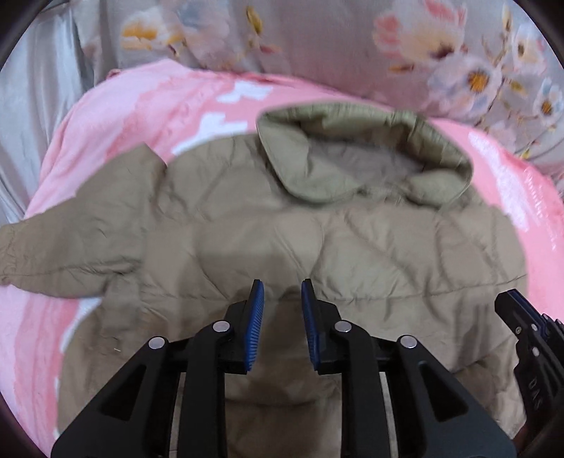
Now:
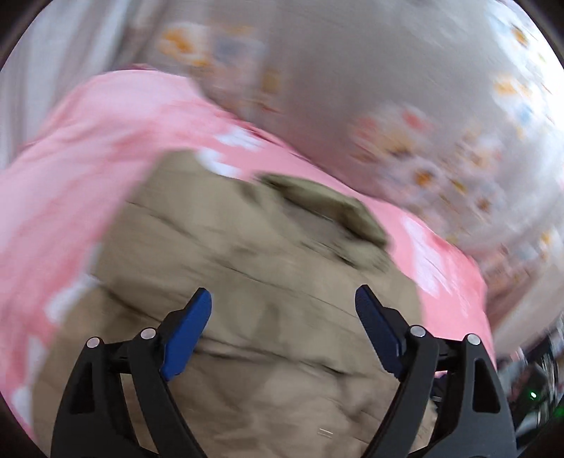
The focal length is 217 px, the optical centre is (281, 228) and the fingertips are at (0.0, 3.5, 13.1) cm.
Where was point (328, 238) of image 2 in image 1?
[388, 176]
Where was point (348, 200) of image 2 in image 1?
[397, 112]
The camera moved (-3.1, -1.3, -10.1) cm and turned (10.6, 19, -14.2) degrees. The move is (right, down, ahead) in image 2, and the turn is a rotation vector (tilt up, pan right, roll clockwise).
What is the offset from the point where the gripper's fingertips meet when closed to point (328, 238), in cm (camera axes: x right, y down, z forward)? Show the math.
In image 1: (388, 176)
Lens distortion: too large to triangulate
Depth by eye ≈ 36.7 cm
Right of the camera = (x - centre x) · depth / focal length = (328 - 281) · 36.7 / 217 = 7.9 cm
Down from the camera = (y - centre y) · depth / focal length = (238 - 228) · 36.7 / 217 = 1.7 cm
From the fingertips = (right, down, depth) - fingertips = (7.9, 1.7, 36.7) - (0.0, 3.5, 13.1) = (7.9, -1.8, 23.6) cm
Between the fingers? no
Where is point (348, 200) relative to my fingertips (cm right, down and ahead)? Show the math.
In image 1: (397, 112)
Lens distortion: too large to triangulate
Depth by eye ≈ 35.5 cm
Right of the camera ≈ 11.3 cm
Down from the camera ≈ -4.9 cm
From the fingertips = (right, down, depth) - fingertips = (11.3, -4.9, 35.5) - (0.0, 3.5, 13.1) = (11.3, -8.4, 22.4) cm
Between the fingers? no
